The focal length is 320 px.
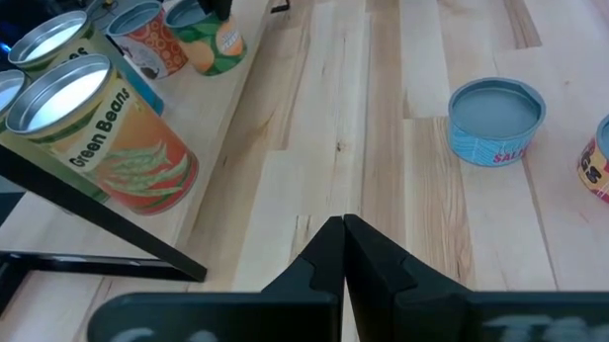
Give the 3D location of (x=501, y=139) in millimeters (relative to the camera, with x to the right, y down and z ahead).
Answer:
(137, -22, 219)

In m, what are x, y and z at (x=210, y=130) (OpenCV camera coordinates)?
(-0.086, -0.037, 0.295)

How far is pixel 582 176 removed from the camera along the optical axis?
217 mm

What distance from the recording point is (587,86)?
260 mm

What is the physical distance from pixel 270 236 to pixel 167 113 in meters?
0.17

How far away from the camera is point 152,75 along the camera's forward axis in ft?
1.22

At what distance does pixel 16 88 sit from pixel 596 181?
1.292 feet

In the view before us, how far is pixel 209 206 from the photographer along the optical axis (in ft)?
0.99

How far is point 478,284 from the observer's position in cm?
20.2

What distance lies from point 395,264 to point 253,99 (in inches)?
13.14

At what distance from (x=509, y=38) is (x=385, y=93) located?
13.8cm

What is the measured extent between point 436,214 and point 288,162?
14.0cm

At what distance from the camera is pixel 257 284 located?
245mm

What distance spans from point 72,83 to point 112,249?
0.403ft

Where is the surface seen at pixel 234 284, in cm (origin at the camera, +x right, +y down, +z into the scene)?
(-5.4, 8.9, 25.0)

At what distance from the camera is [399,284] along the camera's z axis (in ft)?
0.20

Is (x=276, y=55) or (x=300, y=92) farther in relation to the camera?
(x=276, y=55)

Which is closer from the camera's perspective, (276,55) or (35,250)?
(35,250)

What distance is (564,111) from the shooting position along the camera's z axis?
25.3 centimetres

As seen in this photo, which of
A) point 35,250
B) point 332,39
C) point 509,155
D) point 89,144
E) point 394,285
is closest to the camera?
point 394,285

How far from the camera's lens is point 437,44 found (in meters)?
0.34

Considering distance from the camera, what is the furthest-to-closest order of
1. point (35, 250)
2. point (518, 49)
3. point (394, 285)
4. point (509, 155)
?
point (518, 49) > point (35, 250) > point (509, 155) > point (394, 285)

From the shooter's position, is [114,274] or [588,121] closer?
[588,121]
